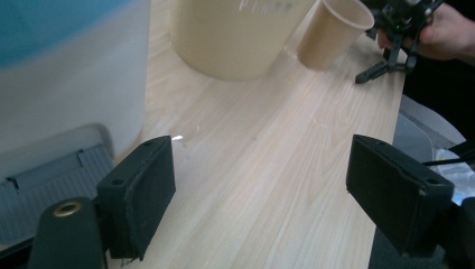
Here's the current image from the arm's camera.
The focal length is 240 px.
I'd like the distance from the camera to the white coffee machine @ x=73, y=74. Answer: 0.102 metres
